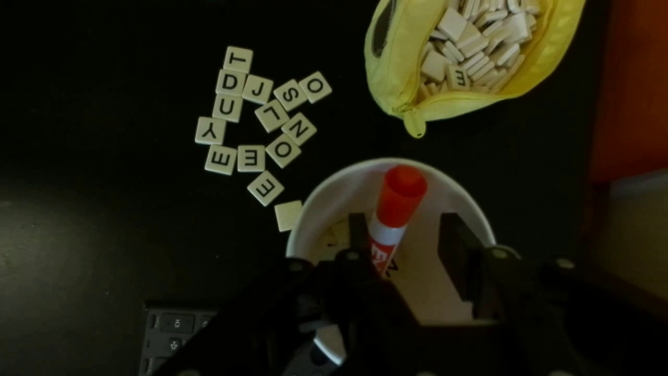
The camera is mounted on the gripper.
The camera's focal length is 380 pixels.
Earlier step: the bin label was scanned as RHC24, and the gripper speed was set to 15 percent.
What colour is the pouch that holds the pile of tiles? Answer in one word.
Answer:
Yellow
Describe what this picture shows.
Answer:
A gripper is over a white round container with a red and white marker in it, beside scattered letter tiles and an open yellow pouch of more tiles on a dark surface.
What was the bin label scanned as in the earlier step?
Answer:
It was RHC24.
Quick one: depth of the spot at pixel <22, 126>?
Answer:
Roughly 25.8 cm.
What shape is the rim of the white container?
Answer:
The rim of the white container is round.
